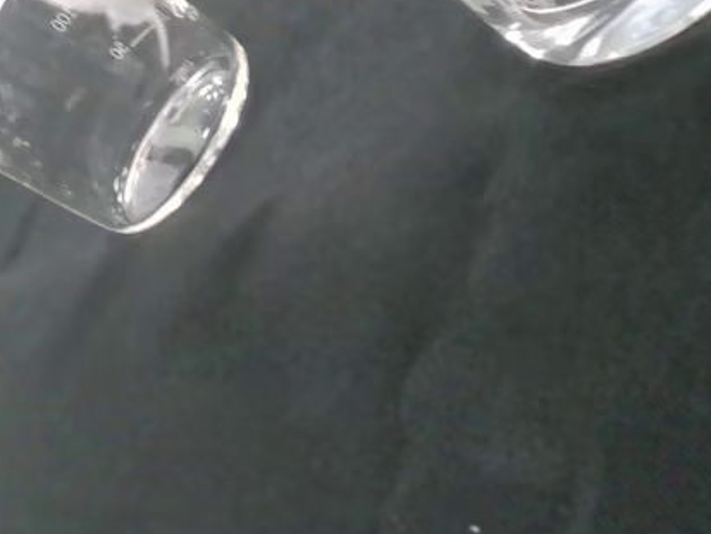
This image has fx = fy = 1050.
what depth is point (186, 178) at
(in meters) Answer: 0.267 m
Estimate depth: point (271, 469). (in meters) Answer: 0.179 m
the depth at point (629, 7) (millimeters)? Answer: 153 mm
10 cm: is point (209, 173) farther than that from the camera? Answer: Yes
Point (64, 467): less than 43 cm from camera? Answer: Yes
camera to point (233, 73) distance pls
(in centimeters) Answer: 27.2 cm
